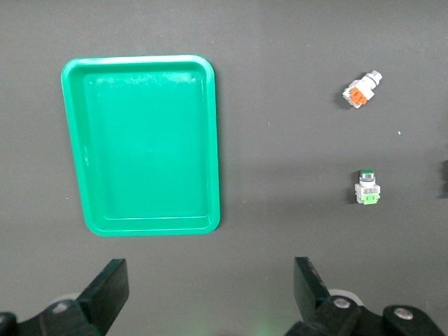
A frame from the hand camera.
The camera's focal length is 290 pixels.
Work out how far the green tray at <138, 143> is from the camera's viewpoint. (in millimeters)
549 millimeters.

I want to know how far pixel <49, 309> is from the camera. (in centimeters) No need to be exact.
10 centimeters.

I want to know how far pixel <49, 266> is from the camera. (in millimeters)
623 millimeters.

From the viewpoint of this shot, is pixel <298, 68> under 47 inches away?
Yes.

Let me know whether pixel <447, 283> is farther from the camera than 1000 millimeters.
No.

